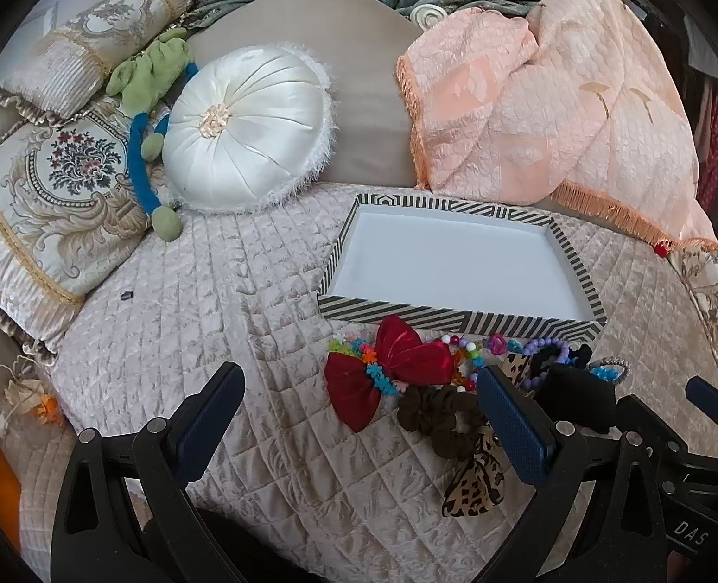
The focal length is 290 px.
Compute the depth of the point at 422,313 in camera coordinates. Use millimeters.
Answer:
270
If you measured from the camera, would the point at 233,242 or the point at 322,183 be closer?
Answer:
point at 233,242
Would you say the point at 341,522 or the point at 302,322 is farther from the camera?
Answer:
point at 302,322
what's the real distance the point at 341,522 to the point at 361,66
Use millimeters.
Answer:
687
